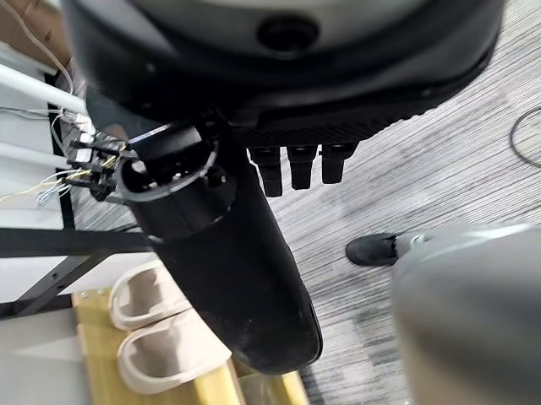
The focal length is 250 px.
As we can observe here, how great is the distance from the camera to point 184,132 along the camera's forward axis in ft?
0.17

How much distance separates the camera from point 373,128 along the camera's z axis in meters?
0.07

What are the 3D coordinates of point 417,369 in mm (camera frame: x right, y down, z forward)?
(94, 101, 162)

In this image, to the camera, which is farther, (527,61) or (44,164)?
(44,164)

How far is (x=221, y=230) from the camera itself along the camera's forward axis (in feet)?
0.20

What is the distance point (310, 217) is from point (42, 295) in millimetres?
553

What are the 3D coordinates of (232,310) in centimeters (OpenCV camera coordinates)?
(-1.1, 2.9, 7.4)

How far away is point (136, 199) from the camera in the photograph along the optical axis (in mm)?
56

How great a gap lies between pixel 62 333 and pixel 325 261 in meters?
0.56

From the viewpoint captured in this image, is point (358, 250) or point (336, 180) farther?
point (358, 250)

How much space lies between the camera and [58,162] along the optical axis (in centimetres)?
121.4

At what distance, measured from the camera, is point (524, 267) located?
0.14 m

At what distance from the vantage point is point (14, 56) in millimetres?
1258

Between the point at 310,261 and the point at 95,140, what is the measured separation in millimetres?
1018

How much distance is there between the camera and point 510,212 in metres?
0.51

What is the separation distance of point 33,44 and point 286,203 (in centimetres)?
158.4

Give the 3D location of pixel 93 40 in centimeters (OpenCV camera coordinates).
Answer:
(-2.8, -2.7, 4.0)

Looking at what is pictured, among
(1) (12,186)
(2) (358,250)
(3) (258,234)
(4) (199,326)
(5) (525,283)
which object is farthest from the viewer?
(1) (12,186)

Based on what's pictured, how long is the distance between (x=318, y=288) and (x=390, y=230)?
229 mm

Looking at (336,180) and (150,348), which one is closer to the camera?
(336,180)

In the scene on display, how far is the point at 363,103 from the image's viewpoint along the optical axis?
0.165 feet

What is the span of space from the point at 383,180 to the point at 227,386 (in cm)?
53.1

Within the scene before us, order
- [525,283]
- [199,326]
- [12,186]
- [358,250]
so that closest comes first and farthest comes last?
[525,283]
[199,326]
[358,250]
[12,186]
